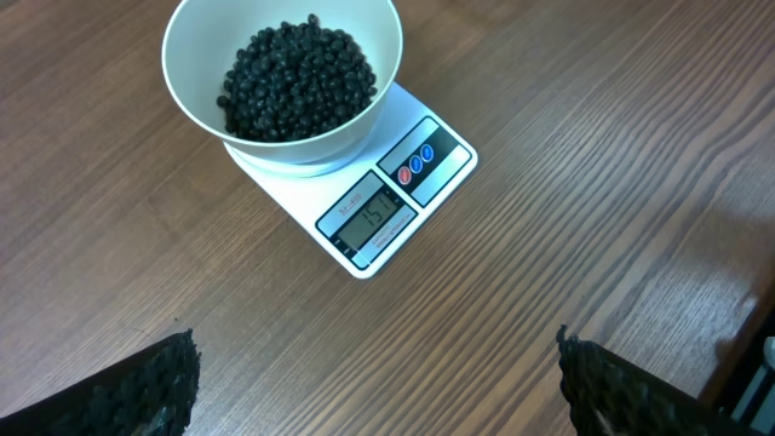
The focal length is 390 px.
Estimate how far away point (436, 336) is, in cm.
31.5
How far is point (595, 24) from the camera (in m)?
0.411
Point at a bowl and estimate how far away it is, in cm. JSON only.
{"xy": [213, 24], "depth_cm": 30.6}
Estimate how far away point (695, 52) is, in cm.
40.2
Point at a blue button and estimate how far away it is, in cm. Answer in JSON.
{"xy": [426, 151], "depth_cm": 34.0}
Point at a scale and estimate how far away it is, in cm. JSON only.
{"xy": [361, 198], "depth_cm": 32.5}
